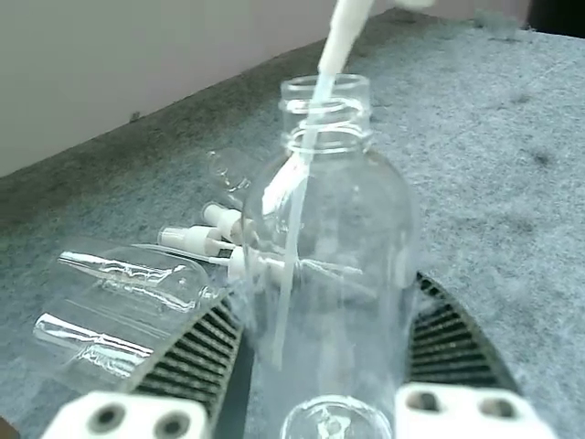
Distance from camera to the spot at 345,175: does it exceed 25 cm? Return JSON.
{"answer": false}
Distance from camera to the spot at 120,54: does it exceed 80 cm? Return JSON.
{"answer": false}
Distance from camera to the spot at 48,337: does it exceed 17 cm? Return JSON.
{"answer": true}
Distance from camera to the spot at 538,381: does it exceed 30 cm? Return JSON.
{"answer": false}
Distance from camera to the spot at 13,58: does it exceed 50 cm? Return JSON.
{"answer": false}
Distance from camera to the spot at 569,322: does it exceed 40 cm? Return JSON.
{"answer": false}
